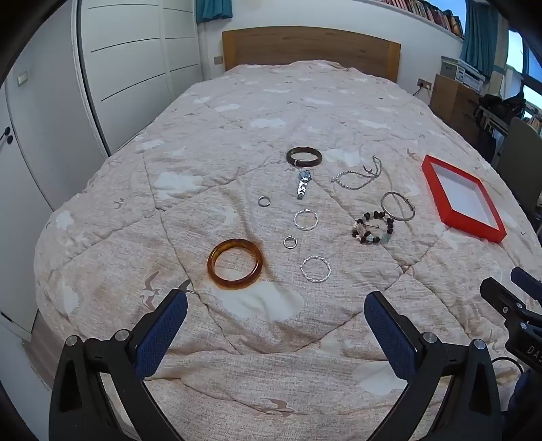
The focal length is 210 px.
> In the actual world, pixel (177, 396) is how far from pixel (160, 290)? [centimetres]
13.9
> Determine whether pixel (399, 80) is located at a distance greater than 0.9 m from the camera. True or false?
true
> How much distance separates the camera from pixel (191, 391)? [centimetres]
17.1
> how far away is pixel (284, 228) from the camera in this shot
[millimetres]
310
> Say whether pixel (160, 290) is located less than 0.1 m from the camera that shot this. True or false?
false
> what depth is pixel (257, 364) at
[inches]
7.6
